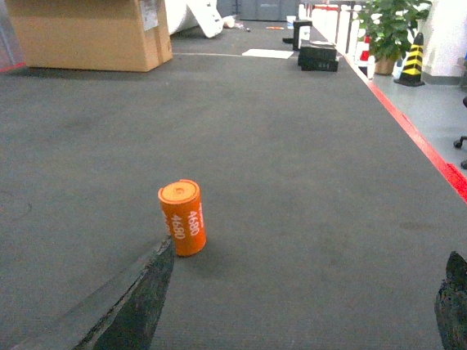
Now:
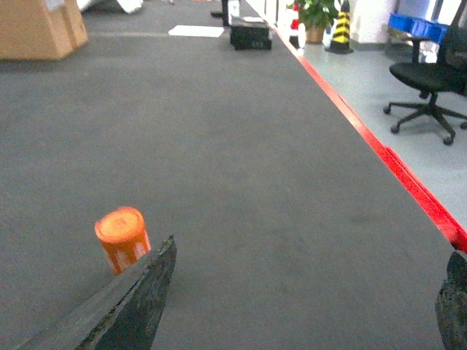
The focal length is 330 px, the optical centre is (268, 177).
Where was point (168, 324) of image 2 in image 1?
[210, 290]
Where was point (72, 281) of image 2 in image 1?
[132, 243]
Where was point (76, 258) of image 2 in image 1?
[138, 225]
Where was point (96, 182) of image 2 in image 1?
[163, 168]
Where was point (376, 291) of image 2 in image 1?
[422, 293]
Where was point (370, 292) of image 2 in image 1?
[414, 293]
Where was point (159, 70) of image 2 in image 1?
[229, 84]
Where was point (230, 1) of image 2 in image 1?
[301, 28]
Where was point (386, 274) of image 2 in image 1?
[434, 279]
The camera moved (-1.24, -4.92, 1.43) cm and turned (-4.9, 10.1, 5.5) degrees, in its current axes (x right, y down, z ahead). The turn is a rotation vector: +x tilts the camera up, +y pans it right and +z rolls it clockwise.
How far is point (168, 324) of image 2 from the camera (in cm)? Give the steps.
In image 1: (210, 290)
Lens distortion: small
With the camera's turn undone = (210, 290) rotated by (4.9, -10.1, -5.5) degrees = (160, 271)
Parallax in y = 271 − 324 = -53 px
Pixels from centre = 271 − 177 = 94 px
Depth = (focal length × move down − pixels from centre × move ahead) / parallax = (330 × (-4.92) − 94 × 1.43) / (-53) = (-1623.6 − 134.42) / (-53) = -1758.02 / (-53) = 33.2 cm
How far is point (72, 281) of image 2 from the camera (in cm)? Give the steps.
In image 1: (132, 243)
Lens distortion: small
With the camera's turn undone = (132, 243) rotated by (4.9, -10.1, -5.5) degrees = (67, 235)
Parallax in y = 235 − 281 = -46 px
Pixels from centre = 235 − 177 = 58 px
Depth = (focal length × move down − pixels from centre × move ahead) / parallax = (330 × (-4.92) − 58 × 1.43) / (-46) = (-1623.6 − 82.94) / (-46) = -1706.54 / (-46) = 37.1 cm
